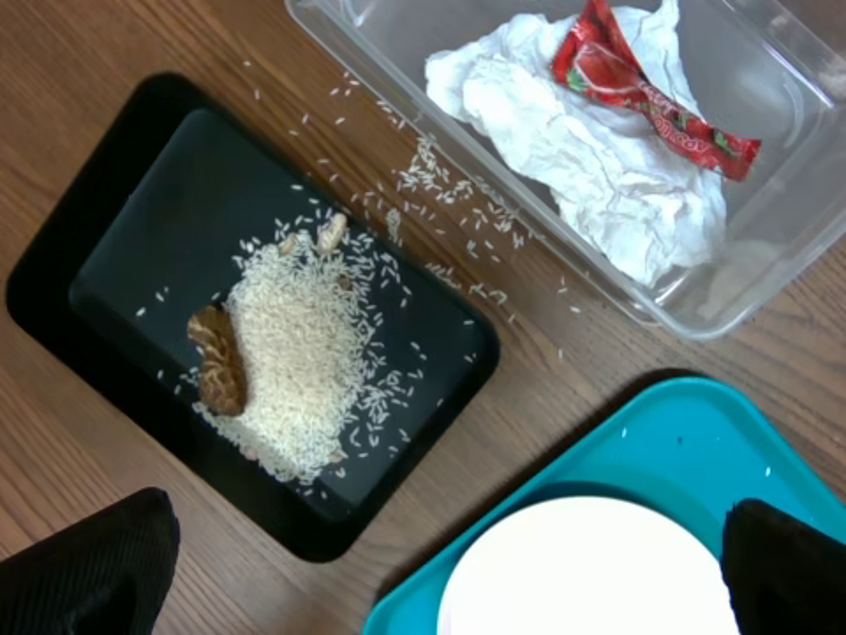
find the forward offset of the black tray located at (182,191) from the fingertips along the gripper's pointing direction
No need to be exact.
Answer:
30 centimetres.
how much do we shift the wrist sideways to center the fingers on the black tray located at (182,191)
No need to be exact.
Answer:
Left: 18 centimetres.
